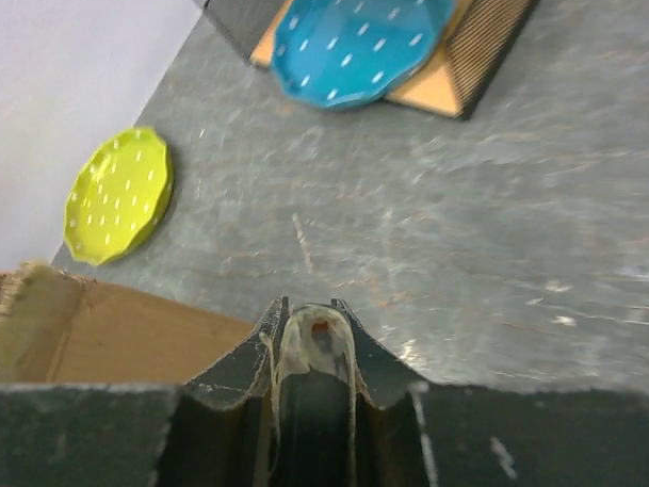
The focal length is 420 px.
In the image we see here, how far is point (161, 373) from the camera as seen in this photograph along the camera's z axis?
0.770 feet

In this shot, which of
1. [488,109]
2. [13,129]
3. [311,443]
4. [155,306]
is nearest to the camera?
[311,443]

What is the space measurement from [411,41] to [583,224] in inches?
8.89

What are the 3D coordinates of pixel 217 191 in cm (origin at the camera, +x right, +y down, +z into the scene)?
(-12.5, -6.1, 48.8)

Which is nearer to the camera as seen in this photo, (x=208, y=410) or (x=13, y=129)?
(x=208, y=410)

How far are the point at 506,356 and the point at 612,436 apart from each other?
0.973 ft

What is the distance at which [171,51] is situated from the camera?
2.246 feet

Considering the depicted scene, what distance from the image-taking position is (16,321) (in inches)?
5.89

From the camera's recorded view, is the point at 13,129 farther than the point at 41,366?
Yes

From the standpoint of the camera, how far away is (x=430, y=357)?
0.32 m

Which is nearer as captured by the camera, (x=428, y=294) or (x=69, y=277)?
(x=69, y=277)

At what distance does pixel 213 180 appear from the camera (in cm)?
49.8

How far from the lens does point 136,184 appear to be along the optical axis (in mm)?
549

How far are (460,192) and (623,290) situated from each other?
13.6cm

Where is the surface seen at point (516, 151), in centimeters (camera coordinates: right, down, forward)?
(15.8, -7.5, 34.5)

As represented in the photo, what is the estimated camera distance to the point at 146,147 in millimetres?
561

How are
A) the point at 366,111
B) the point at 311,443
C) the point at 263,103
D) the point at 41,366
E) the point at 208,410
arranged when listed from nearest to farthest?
the point at 208,410
the point at 311,443
the point at 41,366
the point at 366,111
the point at 263,103

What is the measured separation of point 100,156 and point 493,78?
20.69 inches

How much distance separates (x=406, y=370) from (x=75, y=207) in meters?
0.63

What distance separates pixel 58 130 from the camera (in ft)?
1.98

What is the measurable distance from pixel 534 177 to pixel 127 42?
61.1cm

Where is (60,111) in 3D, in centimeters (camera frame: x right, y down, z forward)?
(-38.6, -19.3, 59.8)

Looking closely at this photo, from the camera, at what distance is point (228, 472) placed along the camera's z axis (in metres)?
0.05
